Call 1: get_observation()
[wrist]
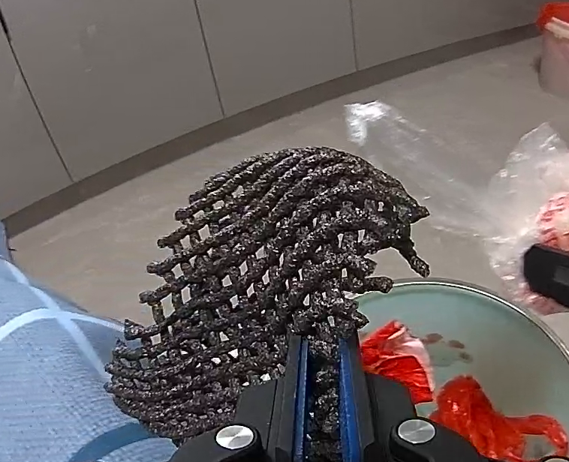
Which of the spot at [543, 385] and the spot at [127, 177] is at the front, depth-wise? the spot at [543, 385]
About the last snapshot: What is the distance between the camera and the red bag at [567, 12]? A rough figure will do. about 106 centimetres
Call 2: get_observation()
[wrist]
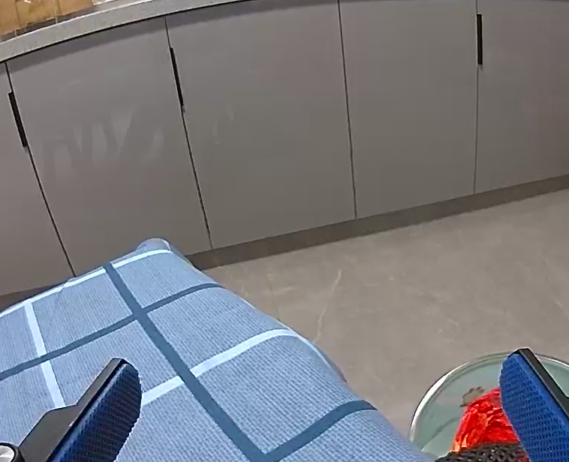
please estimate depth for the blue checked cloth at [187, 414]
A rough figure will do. about 32 centimetres
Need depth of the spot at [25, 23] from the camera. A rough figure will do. about 127 centimetres
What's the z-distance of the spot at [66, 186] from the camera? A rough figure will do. about 115 centimetres
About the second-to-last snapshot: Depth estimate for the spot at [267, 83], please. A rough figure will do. about 119 centimetres
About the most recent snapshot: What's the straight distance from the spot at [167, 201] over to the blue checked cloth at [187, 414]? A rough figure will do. about 97 centimetres
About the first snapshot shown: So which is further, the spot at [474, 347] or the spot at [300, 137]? the spot at [300, 137]
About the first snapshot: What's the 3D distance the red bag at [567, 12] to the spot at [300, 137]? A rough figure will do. about 88 centimetres
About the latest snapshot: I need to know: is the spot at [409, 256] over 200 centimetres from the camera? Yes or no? no
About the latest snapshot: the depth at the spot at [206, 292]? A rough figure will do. about 45 centimetres
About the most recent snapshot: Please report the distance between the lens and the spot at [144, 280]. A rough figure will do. about 48 centimetres
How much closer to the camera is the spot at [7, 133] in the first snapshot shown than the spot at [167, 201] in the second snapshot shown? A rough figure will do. 29 centimetres
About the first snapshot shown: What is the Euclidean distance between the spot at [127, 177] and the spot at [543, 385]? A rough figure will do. about 111 centimetres
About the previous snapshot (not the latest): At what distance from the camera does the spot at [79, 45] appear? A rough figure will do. about 91 centimetres
